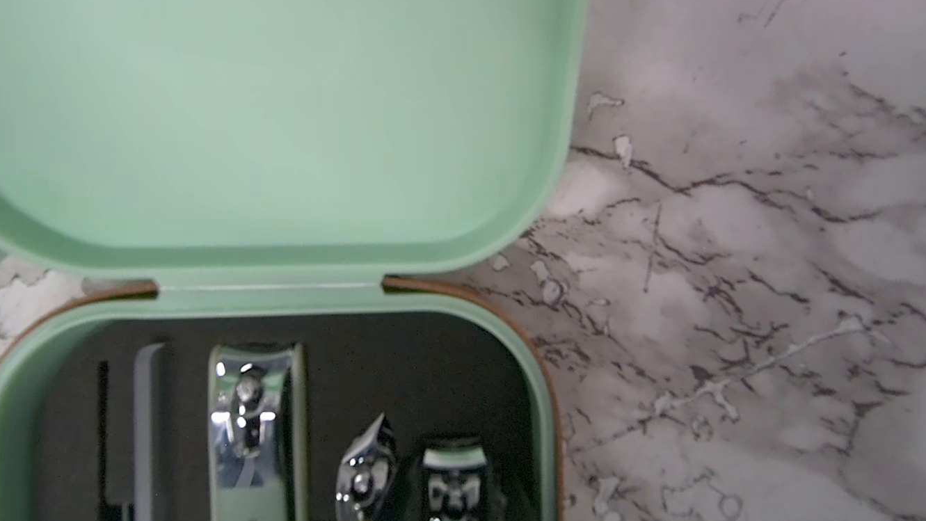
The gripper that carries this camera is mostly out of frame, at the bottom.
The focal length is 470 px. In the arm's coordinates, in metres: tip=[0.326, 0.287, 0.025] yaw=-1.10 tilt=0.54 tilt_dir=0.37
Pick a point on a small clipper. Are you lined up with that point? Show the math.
Small clipper: at (451, 460)
Spot straight below the gripper: (456, 461)
Offset right in the picture ≈ -0.003 m
Offset up in the picture ≈ 0.010 m
Picture right, in the arm's axes = (cos(yaw), sin(yaw)) = (cos(-1.10), sin(-1.10)) = (0.454, -0.891)
Picture up, in the arm's axes = (-sin(yaw), cos(yaw)) = (0.891, 0.454)
Move = offset right × picture right + offset up × picture up = -0.003 × (0.454, -0.891) + 0.010 × (0.891, 0.454) = (0.008, 0.007) m
New position = tip + move = (0.326, 0.287) + (0.008, 0.007) = (0.334, 0.294) m
Distance to move = √(0.008² + 0.007²) = 0.011 m
Lined up (within 0.02 m)? 0.011 < 0.02, so yes
